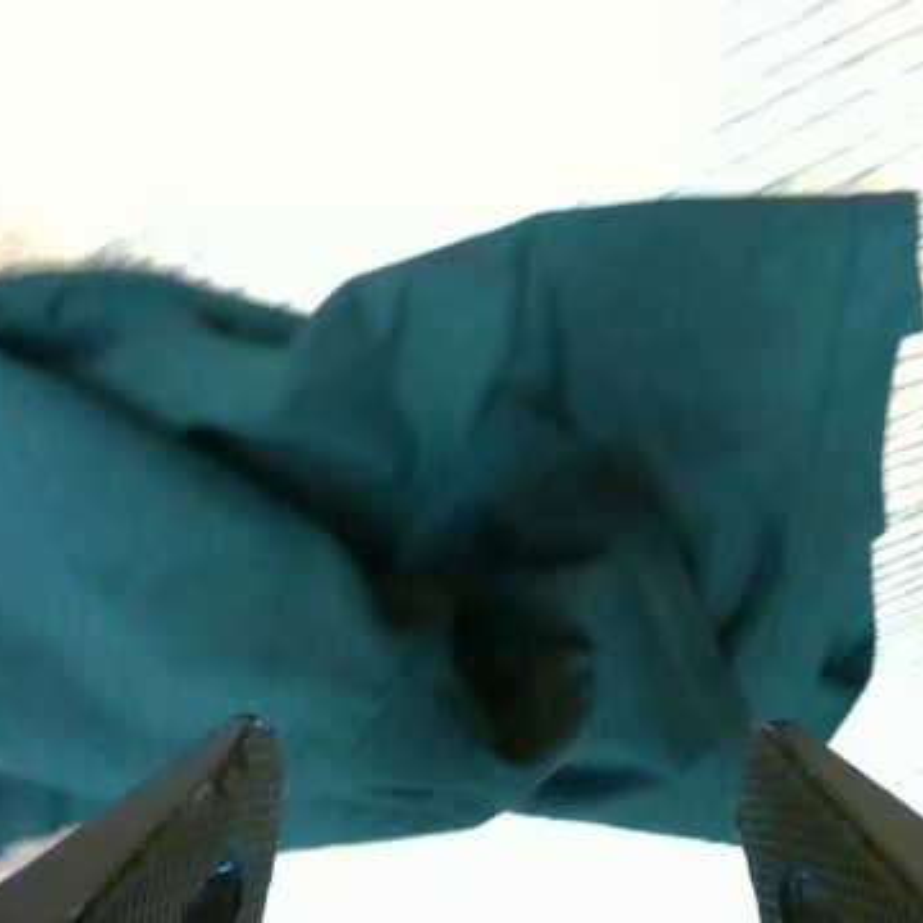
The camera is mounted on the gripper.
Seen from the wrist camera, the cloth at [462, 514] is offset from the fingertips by 16 millimetres left.
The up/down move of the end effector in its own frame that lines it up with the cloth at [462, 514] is 63 millimetres down.
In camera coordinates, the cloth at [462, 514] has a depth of 281 millimetres.
